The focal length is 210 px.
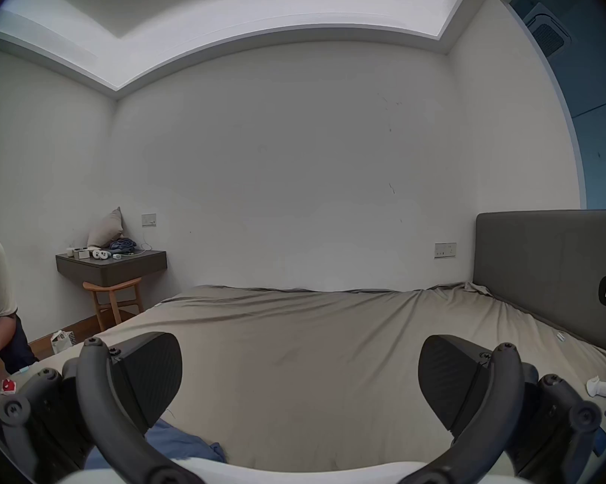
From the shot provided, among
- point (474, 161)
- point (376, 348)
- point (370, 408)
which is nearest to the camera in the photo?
point (370, 408)

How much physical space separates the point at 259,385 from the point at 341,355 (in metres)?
0.292

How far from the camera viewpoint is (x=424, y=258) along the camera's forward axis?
1.241m

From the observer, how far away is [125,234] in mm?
1485

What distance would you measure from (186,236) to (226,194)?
1.443ft

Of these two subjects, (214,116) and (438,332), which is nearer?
(438,332)

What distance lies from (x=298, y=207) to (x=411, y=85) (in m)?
1.222

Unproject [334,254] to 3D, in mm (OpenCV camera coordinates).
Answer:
(192, 77, 1300)

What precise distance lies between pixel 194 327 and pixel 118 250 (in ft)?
3.326

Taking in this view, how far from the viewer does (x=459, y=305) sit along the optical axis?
914 millimetres

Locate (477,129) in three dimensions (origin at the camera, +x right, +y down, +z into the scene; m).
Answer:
(1.254, -0.792, 1.028)

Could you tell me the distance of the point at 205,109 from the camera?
4.231 ft

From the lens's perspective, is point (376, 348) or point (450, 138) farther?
point (450, 138)

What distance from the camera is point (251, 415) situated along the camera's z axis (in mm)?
388

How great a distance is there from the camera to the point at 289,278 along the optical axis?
52.92 inches

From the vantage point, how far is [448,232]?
1.203 m

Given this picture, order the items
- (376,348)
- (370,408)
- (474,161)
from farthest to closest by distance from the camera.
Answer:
(474,161) > (376,348) > (370,408)

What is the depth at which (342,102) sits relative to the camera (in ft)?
3.906

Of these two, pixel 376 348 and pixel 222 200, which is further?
pixel 222 200

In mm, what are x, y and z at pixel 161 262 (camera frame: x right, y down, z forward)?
(-1075, 162, 1380)

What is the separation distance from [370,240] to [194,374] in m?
1.139

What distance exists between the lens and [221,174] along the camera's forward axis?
132.8cm

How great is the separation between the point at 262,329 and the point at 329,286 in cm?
59.2
